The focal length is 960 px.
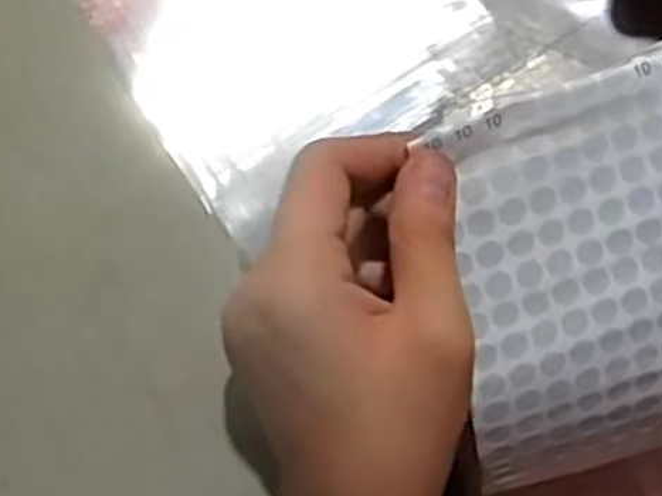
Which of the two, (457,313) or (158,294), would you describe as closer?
(457,313)

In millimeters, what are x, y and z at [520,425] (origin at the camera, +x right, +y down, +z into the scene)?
(71, 66, 354)

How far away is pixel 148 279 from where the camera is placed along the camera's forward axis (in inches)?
14.25

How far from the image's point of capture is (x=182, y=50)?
14.80 inches

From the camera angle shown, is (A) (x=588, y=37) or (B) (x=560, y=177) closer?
(B) (x=560, y=177)

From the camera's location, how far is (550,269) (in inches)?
13.33

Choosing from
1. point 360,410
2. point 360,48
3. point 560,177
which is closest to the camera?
point 360,410

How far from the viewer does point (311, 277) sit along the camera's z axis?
284mm

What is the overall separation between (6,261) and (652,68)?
250mm

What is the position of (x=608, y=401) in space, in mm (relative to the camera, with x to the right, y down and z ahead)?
(104, 58, 356)

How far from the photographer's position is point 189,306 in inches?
14.07

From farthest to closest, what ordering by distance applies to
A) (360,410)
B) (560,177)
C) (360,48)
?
1. (360,48)
2. (560,177)
3. (360,410)

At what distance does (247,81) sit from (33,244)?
0.10m

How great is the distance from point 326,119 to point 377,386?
12.3 centimetres

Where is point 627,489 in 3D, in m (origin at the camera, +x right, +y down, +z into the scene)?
(0.140, 0.114, 0.450)

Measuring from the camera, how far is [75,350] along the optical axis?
36.0 cm

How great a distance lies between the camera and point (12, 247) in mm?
372

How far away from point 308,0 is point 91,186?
0.364 feet

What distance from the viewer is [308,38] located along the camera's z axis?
0.37m

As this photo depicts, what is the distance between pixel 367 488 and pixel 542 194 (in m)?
0.12

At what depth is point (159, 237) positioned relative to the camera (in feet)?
1.20

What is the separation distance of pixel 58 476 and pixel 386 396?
0.14m
